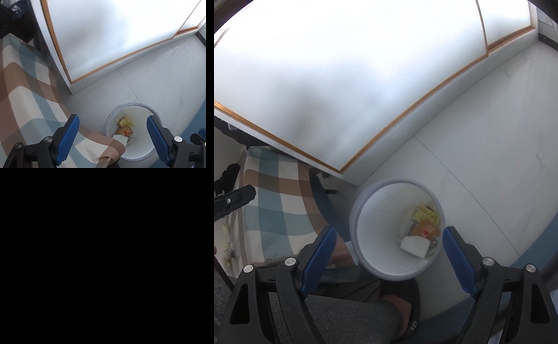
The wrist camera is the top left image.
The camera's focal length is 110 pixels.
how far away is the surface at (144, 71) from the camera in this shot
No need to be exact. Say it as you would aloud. Sixty-seven centimetres.
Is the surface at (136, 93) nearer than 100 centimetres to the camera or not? Yes.
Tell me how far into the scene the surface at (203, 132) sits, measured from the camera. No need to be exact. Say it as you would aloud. Seventeen centimetres.
